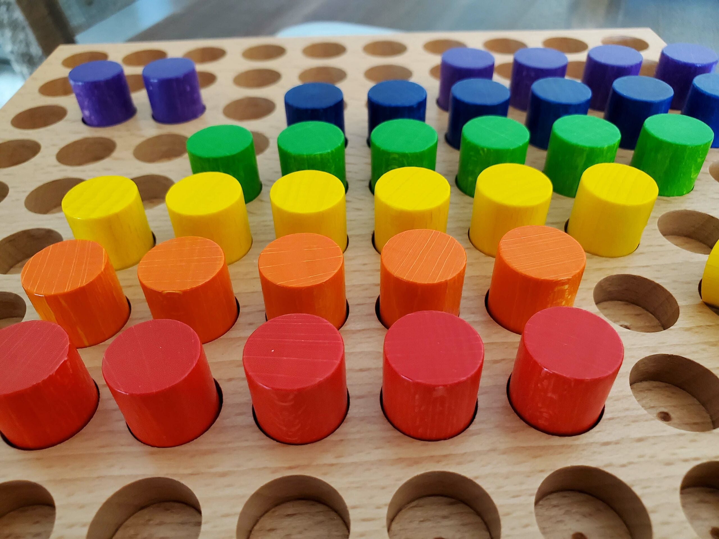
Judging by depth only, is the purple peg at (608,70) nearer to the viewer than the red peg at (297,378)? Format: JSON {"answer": false}
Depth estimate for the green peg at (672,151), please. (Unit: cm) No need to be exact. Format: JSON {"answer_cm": 21}
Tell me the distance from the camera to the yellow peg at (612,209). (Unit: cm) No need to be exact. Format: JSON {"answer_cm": 19}
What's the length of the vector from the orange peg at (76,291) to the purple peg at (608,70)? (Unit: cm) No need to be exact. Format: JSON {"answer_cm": 19}
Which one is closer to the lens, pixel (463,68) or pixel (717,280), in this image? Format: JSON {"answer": "pixel (717,280)"}
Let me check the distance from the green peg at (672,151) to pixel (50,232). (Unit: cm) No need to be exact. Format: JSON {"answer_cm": 19}
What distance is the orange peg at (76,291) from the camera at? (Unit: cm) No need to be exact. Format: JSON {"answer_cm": 17}
